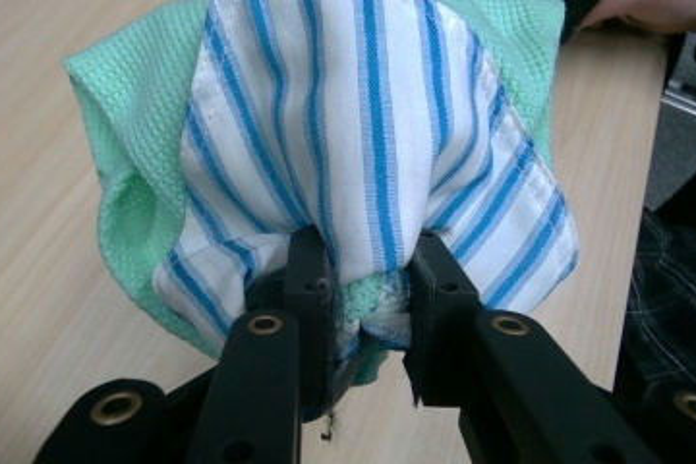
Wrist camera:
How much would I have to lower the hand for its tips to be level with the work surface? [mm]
I'd estimate 152 millimetres.

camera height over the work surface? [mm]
The camera is at 260 millimetres.

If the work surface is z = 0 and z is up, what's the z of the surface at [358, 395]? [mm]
It's 0 millimetres up.

